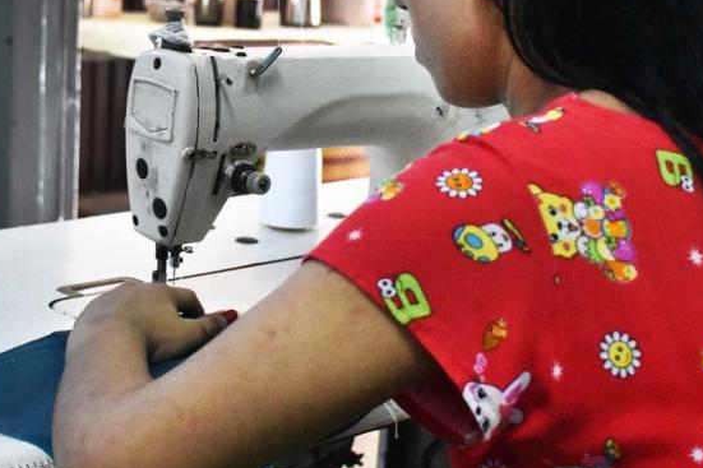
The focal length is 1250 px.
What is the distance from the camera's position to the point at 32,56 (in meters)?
2.54

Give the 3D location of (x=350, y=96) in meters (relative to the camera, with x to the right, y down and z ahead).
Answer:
(0.00, -0.16, 1.46)

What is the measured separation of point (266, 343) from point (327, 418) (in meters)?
0.06

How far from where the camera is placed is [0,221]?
2.65 meters

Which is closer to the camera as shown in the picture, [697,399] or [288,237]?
[697,399]

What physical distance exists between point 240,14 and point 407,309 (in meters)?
3.15

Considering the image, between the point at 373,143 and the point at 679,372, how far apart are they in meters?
0.79

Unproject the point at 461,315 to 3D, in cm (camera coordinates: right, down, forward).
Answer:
(7, 5, 78)

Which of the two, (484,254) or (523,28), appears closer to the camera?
(484,254)

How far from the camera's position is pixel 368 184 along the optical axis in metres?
1.91

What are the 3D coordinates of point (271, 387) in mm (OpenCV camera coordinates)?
(-50, 95, 786)

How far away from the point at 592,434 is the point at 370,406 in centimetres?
15

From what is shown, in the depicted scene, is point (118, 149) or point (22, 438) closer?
point (22, 438)

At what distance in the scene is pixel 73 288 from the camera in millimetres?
1448

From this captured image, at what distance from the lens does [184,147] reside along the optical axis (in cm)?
126

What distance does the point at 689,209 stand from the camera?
865mm

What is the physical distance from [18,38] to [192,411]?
6.25 ft

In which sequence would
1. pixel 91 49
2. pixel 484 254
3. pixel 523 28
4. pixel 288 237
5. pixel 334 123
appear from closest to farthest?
1. pixel 484 254
2. pixel 523 28
3. pixel 334 123
4. pixel 288 237
5. pixel 91 49

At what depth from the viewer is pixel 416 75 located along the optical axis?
1540 mm

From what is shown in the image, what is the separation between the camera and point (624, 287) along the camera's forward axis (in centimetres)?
82

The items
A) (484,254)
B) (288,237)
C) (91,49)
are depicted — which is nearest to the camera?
(484,254)

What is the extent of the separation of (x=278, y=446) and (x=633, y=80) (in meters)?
0.38

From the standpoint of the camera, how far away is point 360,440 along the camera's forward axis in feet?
9.83
